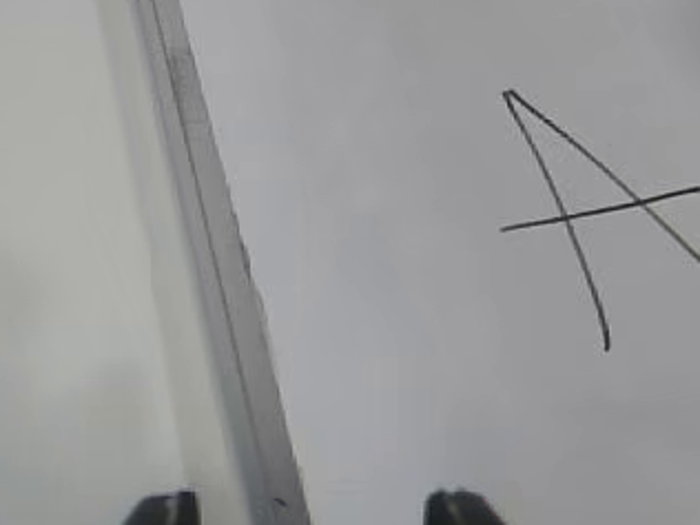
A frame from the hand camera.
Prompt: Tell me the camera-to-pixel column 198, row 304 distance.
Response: 14.7 inches

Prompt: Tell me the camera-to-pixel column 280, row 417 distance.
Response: 13.5 inches

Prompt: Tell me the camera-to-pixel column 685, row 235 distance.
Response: 15.5 inches

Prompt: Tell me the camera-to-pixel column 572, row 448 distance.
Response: 13.5 inches

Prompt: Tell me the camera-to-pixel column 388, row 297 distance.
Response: 14.7 inches

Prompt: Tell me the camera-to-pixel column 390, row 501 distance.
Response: 13.0 inches

